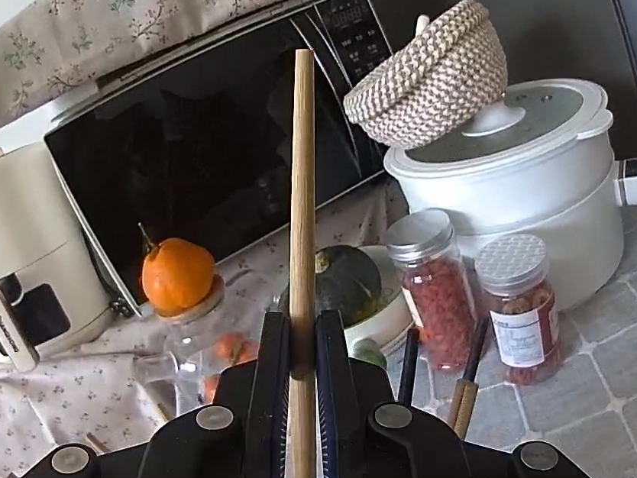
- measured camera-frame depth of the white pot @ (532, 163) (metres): 0.33
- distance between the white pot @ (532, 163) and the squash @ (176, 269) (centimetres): 34
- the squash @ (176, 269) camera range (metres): 0.45
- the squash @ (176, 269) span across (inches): 3
